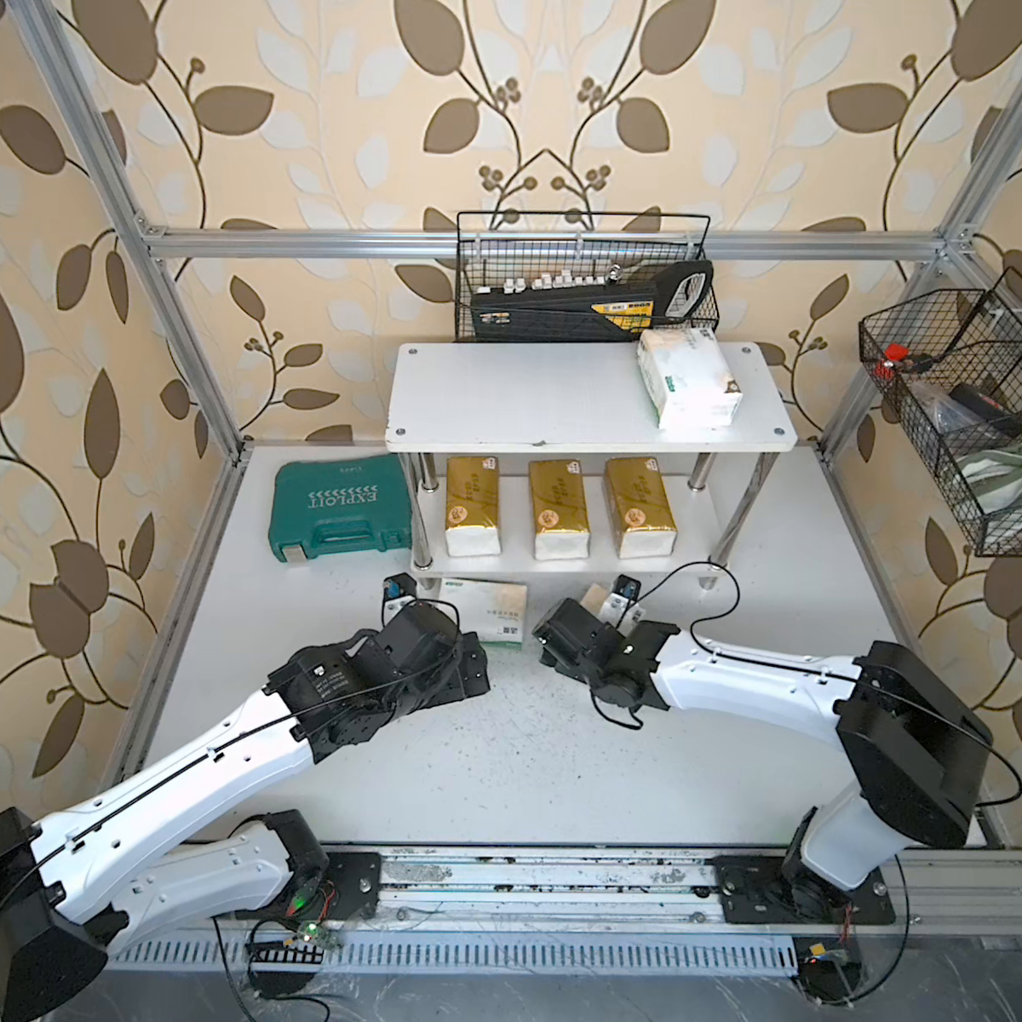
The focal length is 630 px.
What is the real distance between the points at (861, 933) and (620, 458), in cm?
68.3
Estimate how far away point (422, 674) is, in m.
0.571
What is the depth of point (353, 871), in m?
0.760
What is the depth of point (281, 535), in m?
1.042
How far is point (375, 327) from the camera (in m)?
1.064
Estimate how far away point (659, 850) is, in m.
0.782
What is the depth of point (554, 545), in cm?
95.1
